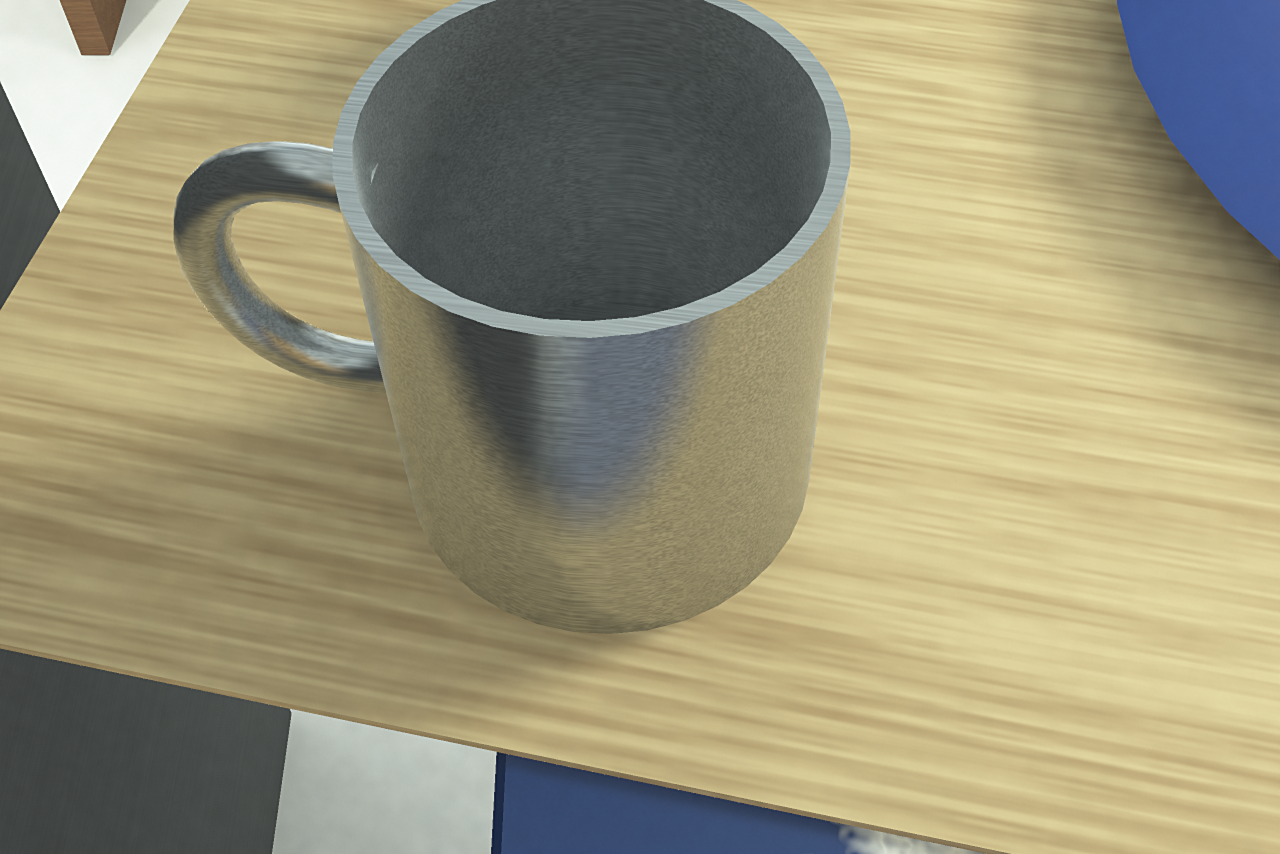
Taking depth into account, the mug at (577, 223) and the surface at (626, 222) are 1.0 cm apart.
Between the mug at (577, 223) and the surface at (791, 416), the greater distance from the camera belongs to the mug at (577, 223).
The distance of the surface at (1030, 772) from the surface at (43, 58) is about 170.8 cm.
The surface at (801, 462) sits 27.6 cm from the camera.
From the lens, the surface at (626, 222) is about 30.3 cm away.
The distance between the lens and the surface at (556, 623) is 28.1 cm.
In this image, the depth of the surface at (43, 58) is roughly 173.0 cm.
